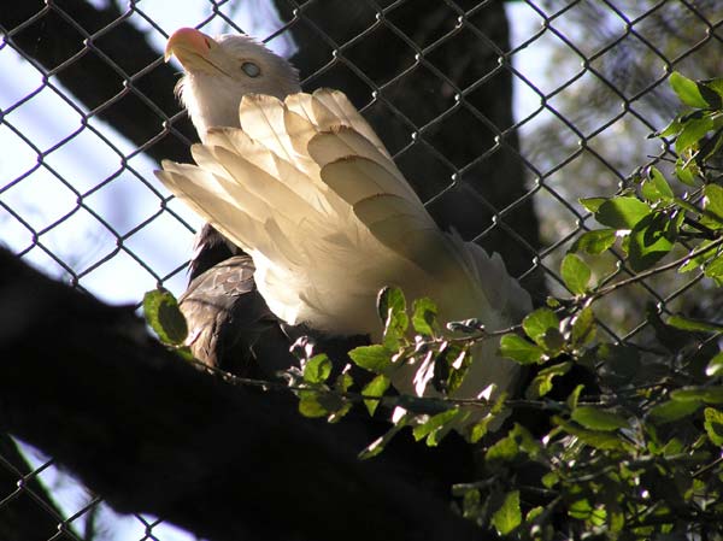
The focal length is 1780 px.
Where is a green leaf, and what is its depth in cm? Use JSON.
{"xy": [592, 436], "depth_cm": 104.9}
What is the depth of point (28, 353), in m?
0.835
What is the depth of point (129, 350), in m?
0.858
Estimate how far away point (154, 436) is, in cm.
85.8
